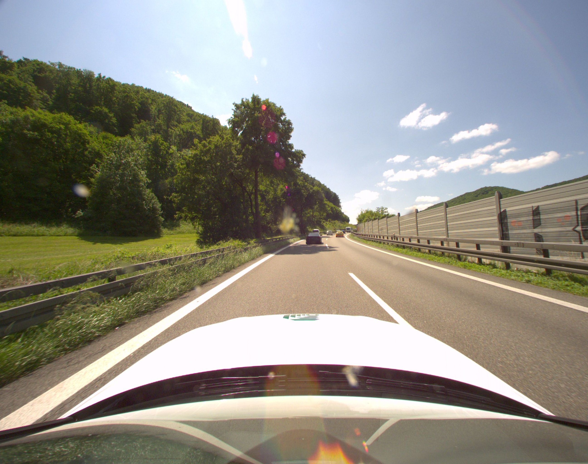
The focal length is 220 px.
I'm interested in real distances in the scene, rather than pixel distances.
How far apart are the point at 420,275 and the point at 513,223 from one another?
18.4 ft

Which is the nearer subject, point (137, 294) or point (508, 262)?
point (137, 294)

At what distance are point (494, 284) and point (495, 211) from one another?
6030 mm

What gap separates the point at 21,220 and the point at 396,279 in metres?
53.2

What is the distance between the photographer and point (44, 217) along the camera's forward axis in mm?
36457

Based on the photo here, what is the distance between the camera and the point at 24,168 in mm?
33410

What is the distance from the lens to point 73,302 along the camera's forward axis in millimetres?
3312

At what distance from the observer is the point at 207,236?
21818 mm

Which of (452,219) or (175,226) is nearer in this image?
(452,219)

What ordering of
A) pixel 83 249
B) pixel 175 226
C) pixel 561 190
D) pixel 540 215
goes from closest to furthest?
1. pixel 561 190
2. pixel 540 215
3. pixel 83 249
4. pixel 175 226

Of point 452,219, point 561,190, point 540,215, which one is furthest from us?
point 452,219

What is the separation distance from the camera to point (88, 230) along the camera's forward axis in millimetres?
33648

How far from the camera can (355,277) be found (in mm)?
7237

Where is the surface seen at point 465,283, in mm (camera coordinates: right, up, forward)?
(4842, -1513, 6369)

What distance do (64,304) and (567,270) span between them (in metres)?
11.0

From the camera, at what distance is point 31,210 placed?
114ft

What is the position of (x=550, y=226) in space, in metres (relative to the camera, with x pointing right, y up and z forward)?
(9.17, 0.14, 7.99)

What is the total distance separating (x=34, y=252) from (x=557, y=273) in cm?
3645

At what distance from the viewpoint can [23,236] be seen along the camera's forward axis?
26647 millimetres

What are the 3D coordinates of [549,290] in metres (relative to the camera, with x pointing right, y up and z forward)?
(6.43, -1.50, 5.63)

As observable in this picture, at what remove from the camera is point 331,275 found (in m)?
7.55

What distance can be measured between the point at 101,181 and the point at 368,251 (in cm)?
4052

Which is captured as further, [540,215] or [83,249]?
[83,249]
